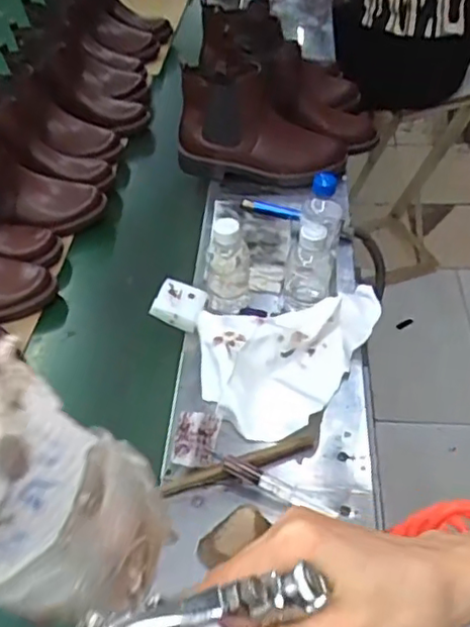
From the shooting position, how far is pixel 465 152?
2.568 m

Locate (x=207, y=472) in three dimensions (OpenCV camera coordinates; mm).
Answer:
(-30, 171, 669)

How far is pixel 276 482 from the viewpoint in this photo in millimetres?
659

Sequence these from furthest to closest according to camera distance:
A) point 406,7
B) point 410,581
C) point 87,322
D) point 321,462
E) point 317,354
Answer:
point 406,7, point 87,322, point 317,354, point 321,462, point 410,581

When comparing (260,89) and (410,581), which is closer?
(410,581)

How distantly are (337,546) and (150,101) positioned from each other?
1374 millimetres

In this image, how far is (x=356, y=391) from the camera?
0.767 m

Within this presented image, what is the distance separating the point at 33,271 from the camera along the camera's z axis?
0.919m

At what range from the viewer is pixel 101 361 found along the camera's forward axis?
0.920 metres

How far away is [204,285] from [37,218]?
33.7 cm

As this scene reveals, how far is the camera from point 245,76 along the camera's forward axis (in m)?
1.002

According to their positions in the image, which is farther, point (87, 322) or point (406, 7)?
point (406, 7)

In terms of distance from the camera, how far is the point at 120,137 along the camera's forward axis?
1.244 metres

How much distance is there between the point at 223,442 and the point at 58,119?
0.769 metres

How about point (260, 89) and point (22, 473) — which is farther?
point (260, 89)

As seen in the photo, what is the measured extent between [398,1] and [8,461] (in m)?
1.440

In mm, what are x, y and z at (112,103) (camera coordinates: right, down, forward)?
(-242, -413, 1260)

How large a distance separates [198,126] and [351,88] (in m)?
0.366

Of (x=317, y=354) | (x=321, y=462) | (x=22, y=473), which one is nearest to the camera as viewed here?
(x=22, y=473)

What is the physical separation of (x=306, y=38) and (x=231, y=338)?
5.558 feet

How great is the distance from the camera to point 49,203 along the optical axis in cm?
104.1

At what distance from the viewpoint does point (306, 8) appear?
1.931 metres

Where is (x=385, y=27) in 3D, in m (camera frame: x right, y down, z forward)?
(0.352, -0.669, 1.521)
